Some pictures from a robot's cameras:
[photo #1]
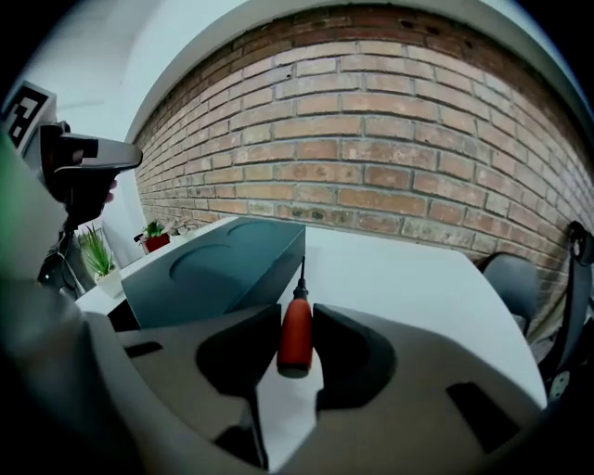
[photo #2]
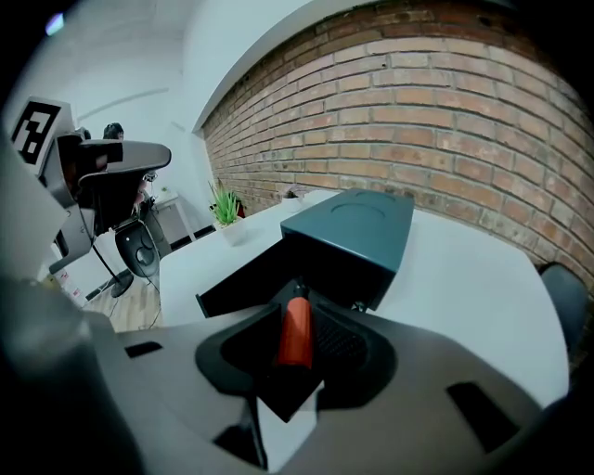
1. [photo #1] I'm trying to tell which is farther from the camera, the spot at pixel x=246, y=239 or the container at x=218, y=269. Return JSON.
{"answer": "spot at pixel x=246, y=239"}
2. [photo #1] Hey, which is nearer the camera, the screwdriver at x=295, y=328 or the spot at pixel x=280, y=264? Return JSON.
{"answer": "screwdriver at x=295, y=328"}
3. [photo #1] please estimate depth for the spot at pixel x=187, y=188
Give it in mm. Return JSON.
{"answer_mm": 577}
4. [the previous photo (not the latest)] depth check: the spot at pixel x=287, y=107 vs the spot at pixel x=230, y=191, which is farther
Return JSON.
{"answer": "spot at pixel x=230, y=191"}
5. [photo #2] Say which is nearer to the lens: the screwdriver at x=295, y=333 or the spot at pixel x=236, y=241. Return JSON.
{"answer": "screwdriver at x=295, y=333"}
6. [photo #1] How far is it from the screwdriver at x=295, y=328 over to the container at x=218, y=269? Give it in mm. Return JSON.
{"answer_mm": 96}
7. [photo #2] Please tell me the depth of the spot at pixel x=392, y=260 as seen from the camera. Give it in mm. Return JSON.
{"answer_mm": 109}
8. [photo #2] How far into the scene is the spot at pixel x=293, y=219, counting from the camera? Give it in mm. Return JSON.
{"answer_mm": 192}
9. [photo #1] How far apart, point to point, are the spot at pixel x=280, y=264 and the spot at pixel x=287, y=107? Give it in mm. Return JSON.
{"answer_mm": 399}
